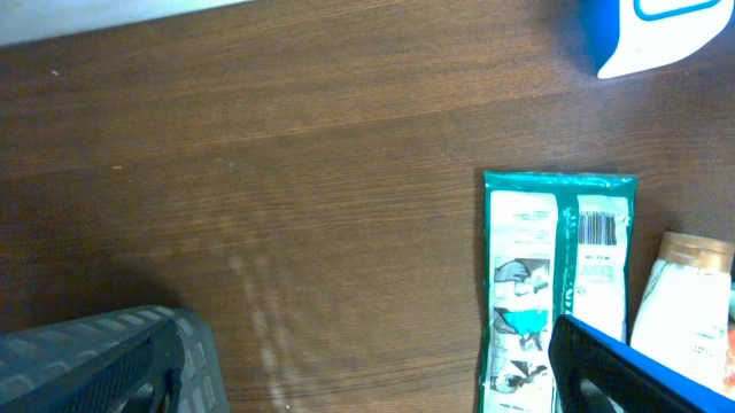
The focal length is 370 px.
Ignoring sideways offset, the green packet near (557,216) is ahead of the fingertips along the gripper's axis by 9.3 inches.
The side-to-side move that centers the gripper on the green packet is 6.9 inches right.
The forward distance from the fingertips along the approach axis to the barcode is 9.2 inches.
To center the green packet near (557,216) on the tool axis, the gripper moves 6.9 inches right and 3.4 inches down.
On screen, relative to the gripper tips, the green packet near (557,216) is higher.
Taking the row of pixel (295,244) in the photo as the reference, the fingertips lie below it.
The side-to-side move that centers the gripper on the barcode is 8.3 inches right.
